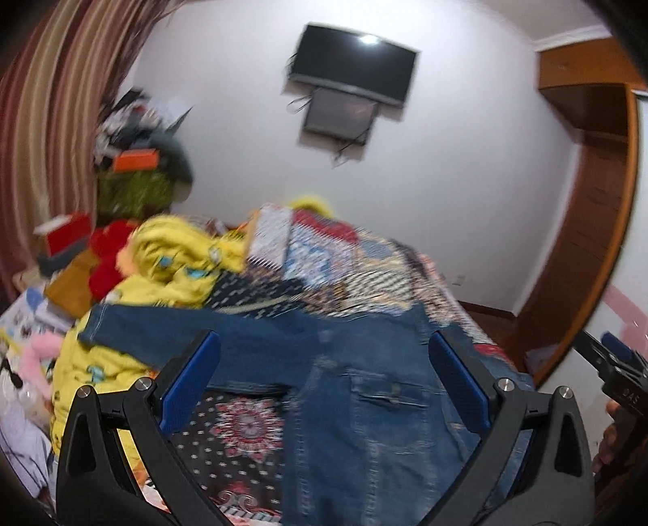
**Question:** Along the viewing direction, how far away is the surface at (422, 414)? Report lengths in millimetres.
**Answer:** 299

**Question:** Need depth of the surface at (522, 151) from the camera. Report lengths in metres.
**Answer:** 1.317

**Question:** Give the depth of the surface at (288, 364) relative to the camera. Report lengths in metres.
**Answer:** 0.358

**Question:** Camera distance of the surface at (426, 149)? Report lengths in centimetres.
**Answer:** 139.9

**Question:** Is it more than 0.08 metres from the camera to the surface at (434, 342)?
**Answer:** yes

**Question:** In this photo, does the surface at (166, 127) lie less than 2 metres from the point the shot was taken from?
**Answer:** yes

